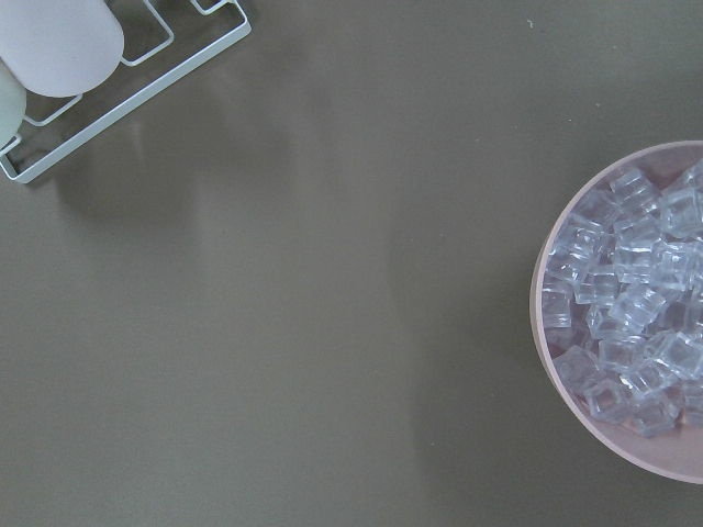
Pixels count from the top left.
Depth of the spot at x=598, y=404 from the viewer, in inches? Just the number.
13.2
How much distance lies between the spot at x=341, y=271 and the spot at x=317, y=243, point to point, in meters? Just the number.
0.029
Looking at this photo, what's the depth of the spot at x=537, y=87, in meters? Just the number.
0.404
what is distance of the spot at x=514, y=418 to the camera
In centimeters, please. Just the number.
38.5
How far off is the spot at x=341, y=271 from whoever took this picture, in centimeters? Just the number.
39.9
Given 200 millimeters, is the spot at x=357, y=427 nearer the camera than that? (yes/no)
no
